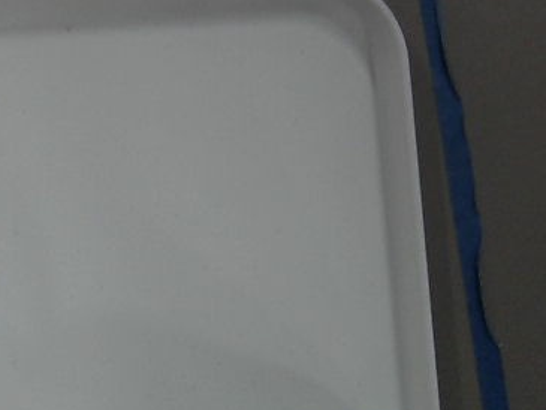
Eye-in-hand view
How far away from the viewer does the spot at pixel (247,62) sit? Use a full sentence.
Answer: The range from the camera to the spot at pixel (247,62) is 25.8cm.
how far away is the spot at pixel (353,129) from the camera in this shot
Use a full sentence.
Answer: The spot at pixel (353,129) appears at a camera distance of 25.9cm.
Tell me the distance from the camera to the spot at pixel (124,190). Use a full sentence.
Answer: The spot at pixel (124,190) appears at a camera distance of 24.8cm.
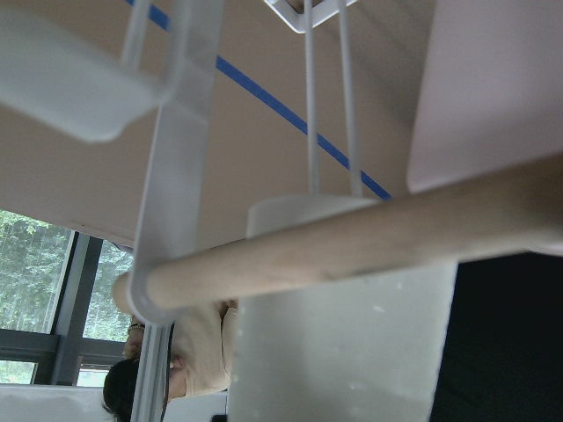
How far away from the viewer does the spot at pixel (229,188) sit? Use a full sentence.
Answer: The range from the camera to the spot at pixel (229,188) is 43.4cm.
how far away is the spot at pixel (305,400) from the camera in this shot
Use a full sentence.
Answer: The spot at pixel (305,400) appears at a camera distance of 10.4cm.
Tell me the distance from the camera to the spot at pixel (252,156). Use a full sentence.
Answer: The spot at pixel (252,156) appears at a camera distance of 37.3cm.
